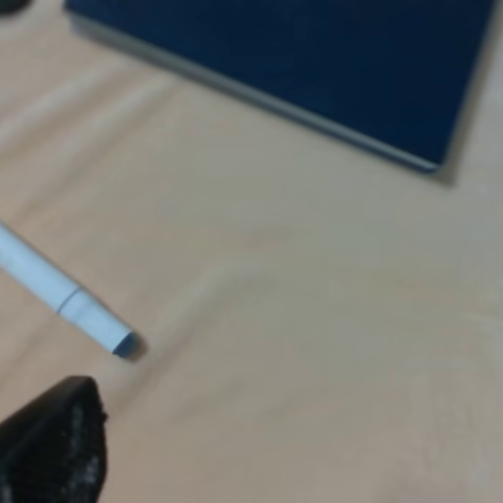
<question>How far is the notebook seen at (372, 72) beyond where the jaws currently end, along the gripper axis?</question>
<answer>26.2 cm</answer>
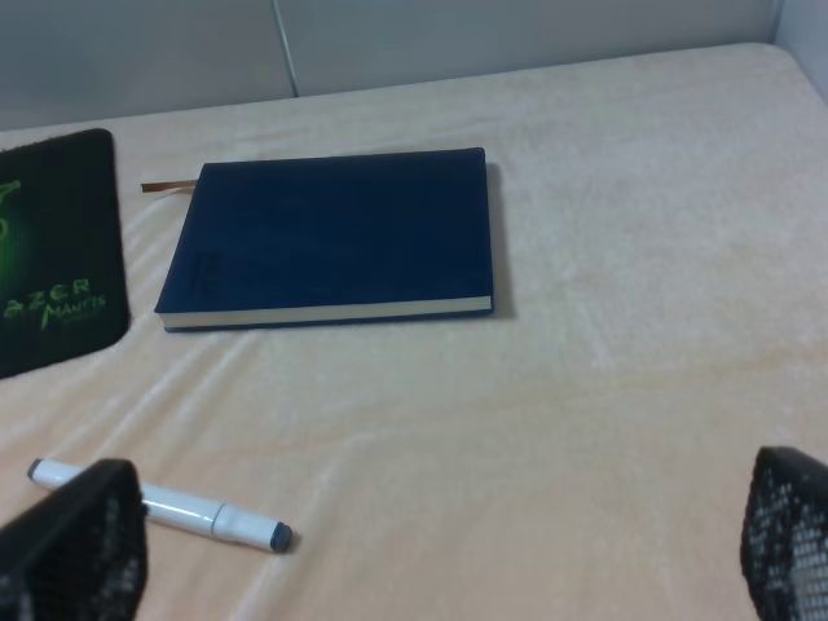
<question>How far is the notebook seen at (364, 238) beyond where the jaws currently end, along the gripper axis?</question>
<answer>40.1 cm</answer>
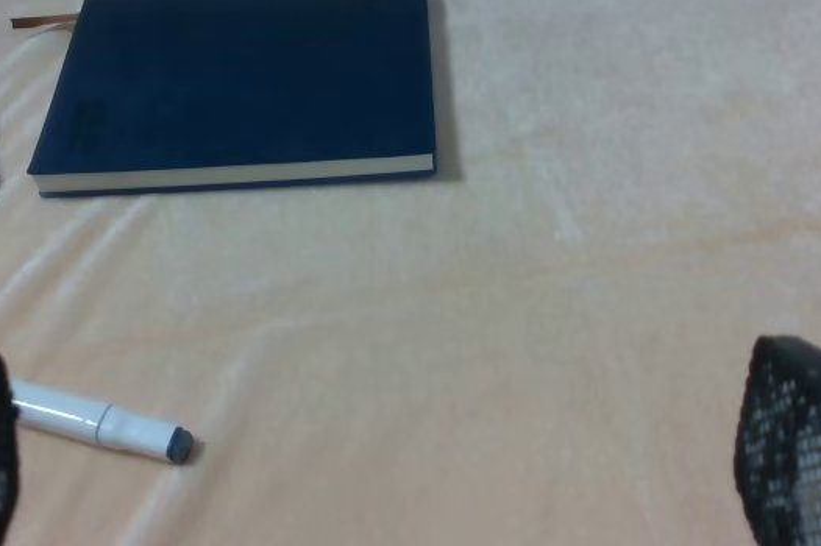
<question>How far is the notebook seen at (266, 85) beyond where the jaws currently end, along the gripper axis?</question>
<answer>40.2 cm</answer>
